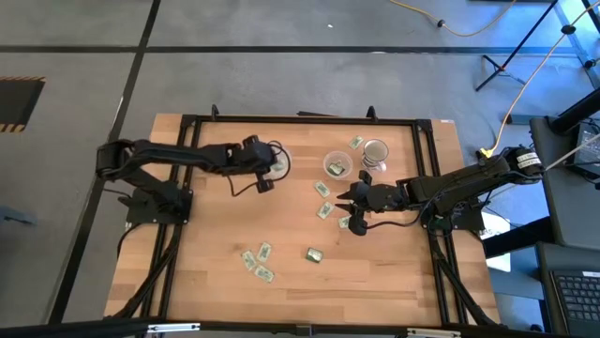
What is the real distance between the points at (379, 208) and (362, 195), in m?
0.06
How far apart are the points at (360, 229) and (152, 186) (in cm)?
59.0
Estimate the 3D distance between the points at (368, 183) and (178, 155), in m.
0.53
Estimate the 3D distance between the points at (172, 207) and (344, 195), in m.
0.53
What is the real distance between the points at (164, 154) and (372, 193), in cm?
51.3
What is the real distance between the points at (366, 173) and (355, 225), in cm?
16.3
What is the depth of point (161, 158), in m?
0.70
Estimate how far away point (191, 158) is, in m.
0.74
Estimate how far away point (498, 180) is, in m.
0.76
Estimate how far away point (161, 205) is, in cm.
91.9
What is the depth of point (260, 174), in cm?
93.4
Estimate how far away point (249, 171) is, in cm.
88.2
